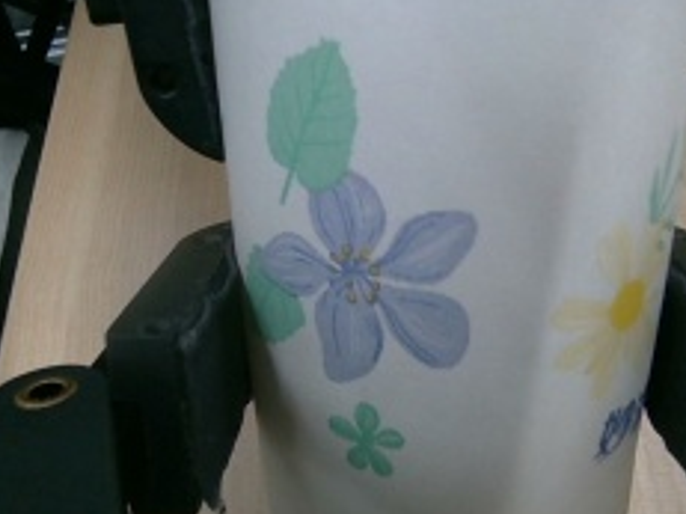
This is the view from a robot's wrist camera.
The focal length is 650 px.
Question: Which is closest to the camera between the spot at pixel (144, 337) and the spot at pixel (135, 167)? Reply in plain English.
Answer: In the comparison between the spot at pixel (144, 337) and the spot at pixel (135, 167), the closer to the camera is the spot at pixel (144, 337).

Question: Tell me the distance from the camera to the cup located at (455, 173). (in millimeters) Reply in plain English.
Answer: The z-distance from the camera to the cup located at (455, 173) is 62mm.

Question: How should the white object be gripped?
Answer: Gently, around its sides

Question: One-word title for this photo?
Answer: Floral

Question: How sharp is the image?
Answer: Slightly soft and grainy

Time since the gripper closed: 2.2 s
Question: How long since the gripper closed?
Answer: 2.2 seconds

